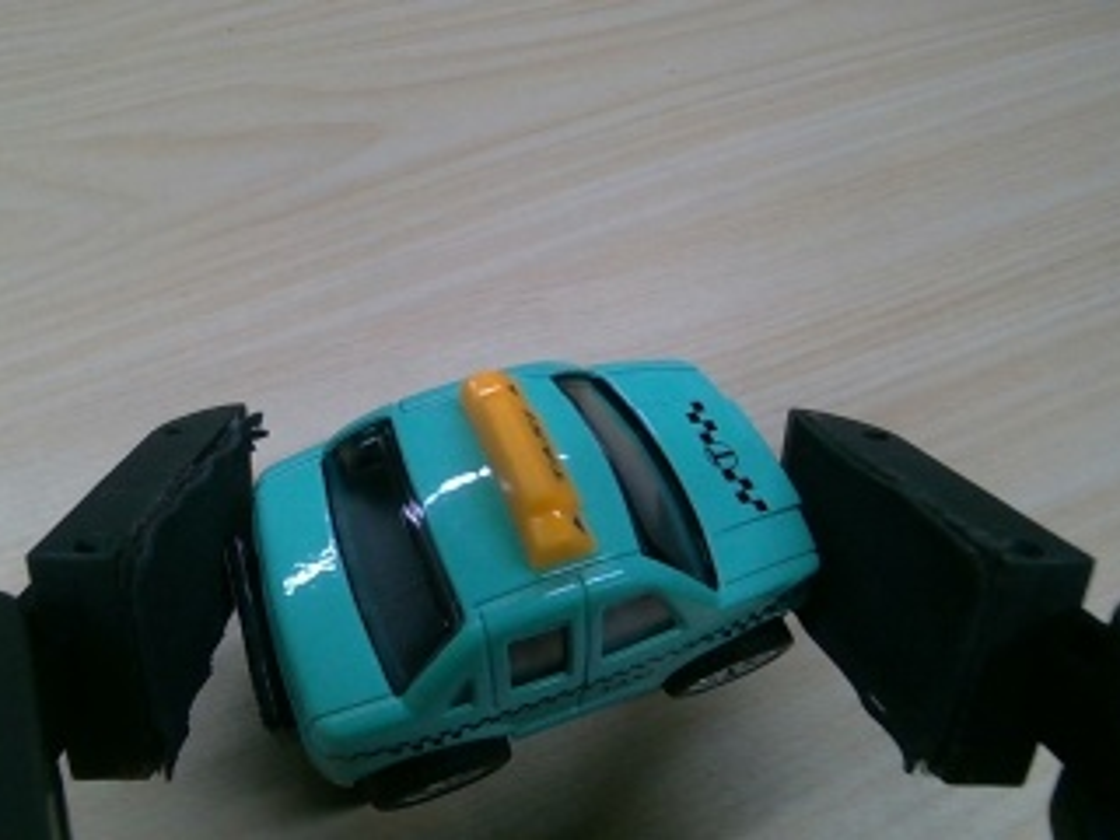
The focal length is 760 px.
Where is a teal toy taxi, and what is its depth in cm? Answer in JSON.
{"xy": [533, 561], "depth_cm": 6.3}
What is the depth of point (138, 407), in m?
0.136
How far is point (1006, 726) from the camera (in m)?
0.064
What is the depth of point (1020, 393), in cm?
14.3
